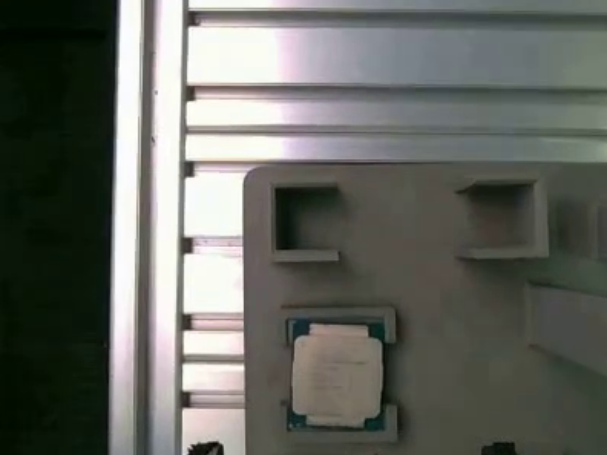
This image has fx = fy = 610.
[request] Which one is more in the foreground, the point at (552,359) or the point at (29,276)?
[reply] the point at (552,359)
[request] For this photo, is the point at (108,106) or the grey tray at (471,307) closer to the camera?
[reply] the grey tray at (471,307)
[request] Can you tell how far the cpu at (339,377) is from the camera?
[reply] 29.1cm
[request] distance from camera to the point at (213,83)?
[reply] 32.0cm
[request] How far away does the point at (364,330) sit from the point where this was shot?
[reply] 29.3cm
[request] Depth of the point at (479,77) from the viewer?
[reply] 31.5cm
